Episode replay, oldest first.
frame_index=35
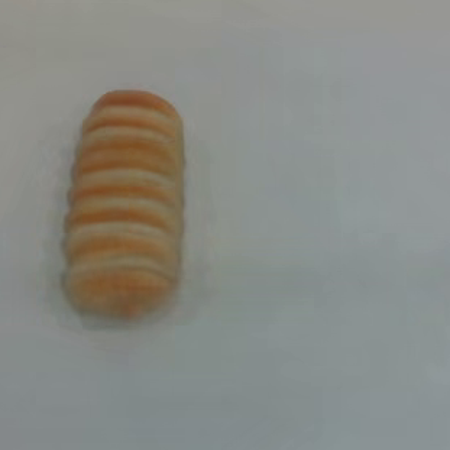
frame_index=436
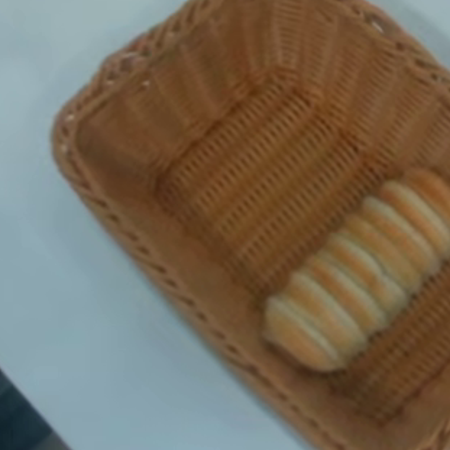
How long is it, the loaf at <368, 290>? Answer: 14.1cm.
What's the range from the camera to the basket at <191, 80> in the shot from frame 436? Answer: I'd say 56.6cm.
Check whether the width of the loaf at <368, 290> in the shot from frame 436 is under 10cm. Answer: Yes
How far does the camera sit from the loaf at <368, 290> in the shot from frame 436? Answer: Approximately 51.7cm.
